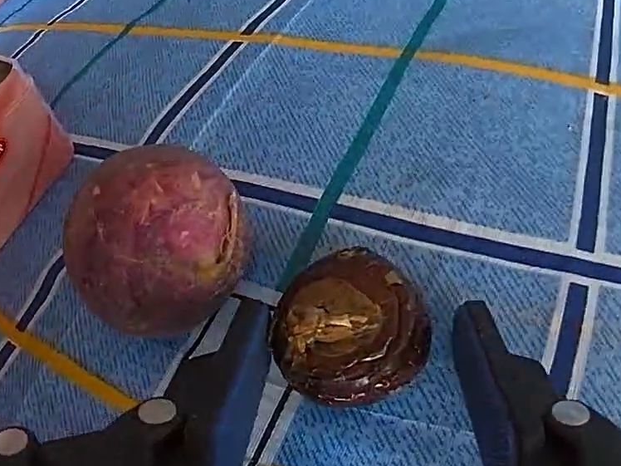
1. If this photo were mirrored left-to-right, would the smaller dark brown fruit located at (349, 326) then appear to the left of the round reddish-purple fruit located at (153, 242)?
yes
2. If the smaller dark brown fruit located at (349, 326) should be pushed toward the round reddish-purple fruit located at (153, 242), do the fingers go on its left or right side in the camera image?
right
